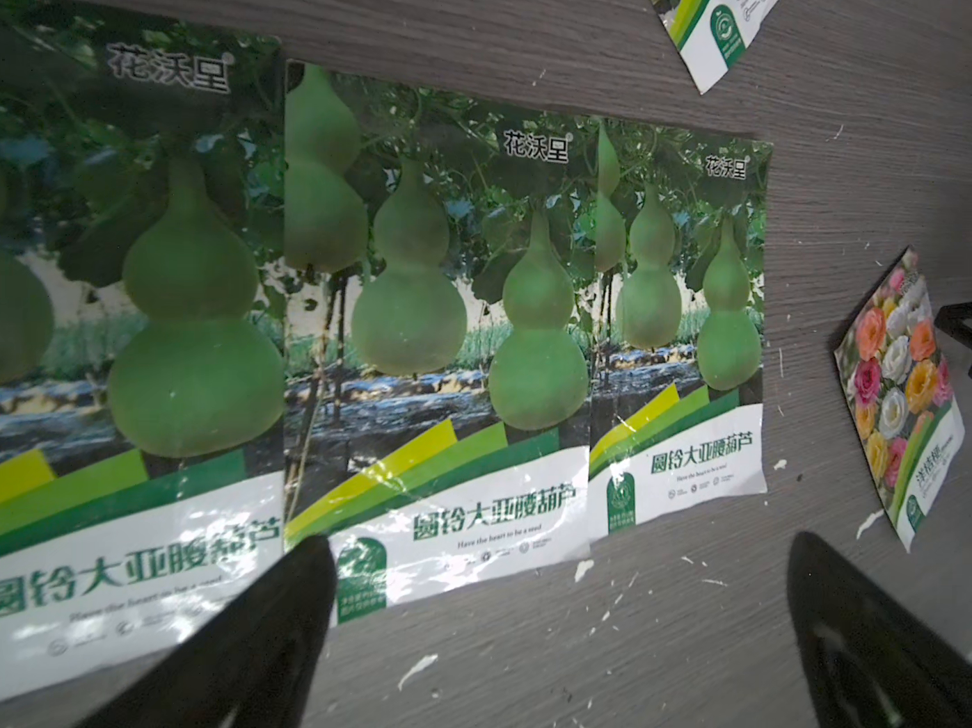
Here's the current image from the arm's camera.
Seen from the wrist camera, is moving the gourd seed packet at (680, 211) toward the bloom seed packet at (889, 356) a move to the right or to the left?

Right.

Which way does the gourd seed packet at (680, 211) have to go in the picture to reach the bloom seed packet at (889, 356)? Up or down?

Down.

